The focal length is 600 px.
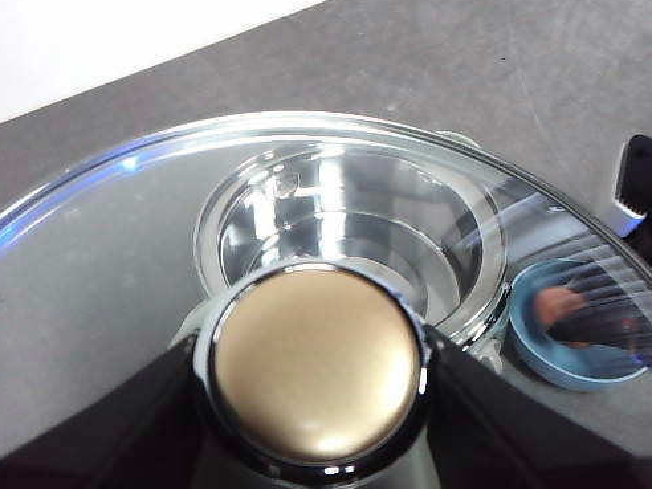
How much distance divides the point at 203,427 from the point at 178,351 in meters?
0.015

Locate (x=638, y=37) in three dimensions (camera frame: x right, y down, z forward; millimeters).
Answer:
(428, -284, 830)

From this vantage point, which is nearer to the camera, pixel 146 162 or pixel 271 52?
pixel 146 162

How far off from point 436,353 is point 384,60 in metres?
0.768

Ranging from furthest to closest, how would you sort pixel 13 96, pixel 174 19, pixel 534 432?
pixel 174 19, pixel 13 96, pixel 534 432

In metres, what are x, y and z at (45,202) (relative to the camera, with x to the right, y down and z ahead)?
(-0.083, -0.013, 0.177)

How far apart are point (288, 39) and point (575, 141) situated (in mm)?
427

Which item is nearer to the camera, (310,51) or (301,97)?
(301,97)

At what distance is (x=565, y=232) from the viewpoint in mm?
194

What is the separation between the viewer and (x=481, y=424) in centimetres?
9.2

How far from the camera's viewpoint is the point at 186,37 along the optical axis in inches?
33.98

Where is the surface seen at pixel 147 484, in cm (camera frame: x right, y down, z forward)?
(-2.7, 3.6, 9.2)

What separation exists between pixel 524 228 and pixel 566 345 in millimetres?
316

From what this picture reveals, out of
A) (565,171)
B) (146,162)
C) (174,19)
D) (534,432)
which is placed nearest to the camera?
(534,432)

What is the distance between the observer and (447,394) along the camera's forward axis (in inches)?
4.17

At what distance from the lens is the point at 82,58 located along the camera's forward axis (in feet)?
2.609

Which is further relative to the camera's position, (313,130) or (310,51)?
(310,51)

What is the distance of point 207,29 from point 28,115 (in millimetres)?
277

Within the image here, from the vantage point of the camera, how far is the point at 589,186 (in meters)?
0.663

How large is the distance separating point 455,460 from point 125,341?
1.489ft

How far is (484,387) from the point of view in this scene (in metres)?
0.100

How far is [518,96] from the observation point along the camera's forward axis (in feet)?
2.514

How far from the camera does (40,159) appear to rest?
2.414ft
